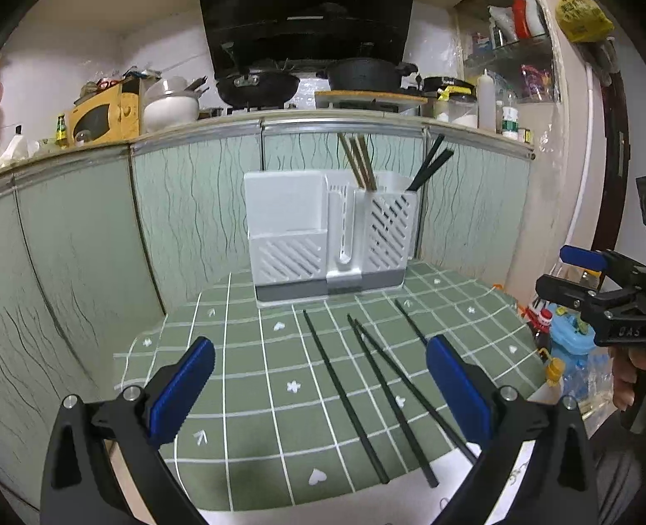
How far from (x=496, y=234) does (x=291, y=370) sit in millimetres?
820

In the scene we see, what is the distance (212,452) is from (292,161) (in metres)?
0.654

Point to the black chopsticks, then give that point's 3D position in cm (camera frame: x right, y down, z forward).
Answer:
(430, 166), at (14.8, -13.3, 31.4)

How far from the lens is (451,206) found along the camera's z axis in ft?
2.264

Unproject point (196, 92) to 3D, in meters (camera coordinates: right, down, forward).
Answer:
(-0.390, -0.531, 0.597)

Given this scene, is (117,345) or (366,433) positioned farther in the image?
(117,345)

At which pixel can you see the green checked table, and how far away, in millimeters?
(245, 393), 228 millimeters

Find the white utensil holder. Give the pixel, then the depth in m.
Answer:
(328, 239), 0.352 m

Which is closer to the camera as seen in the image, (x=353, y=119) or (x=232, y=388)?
(x=232, y=388)

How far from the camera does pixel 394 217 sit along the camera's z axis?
35.4 centimetres

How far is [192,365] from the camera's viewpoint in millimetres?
84

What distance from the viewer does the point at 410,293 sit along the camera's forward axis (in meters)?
0.405

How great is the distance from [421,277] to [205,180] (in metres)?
0.617

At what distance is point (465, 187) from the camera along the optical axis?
2.182 ft

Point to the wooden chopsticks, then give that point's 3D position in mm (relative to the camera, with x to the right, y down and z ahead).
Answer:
[359,162], at (44, -121, 290)

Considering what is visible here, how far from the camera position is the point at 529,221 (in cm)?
68.5

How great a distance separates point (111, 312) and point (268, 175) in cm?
64.8

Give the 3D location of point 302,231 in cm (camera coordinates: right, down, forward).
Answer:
(-2.7, -4.2, 34.3)

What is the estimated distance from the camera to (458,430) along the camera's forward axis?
0.181 metres

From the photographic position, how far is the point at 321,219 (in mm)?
340

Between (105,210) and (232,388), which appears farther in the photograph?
(105,210)
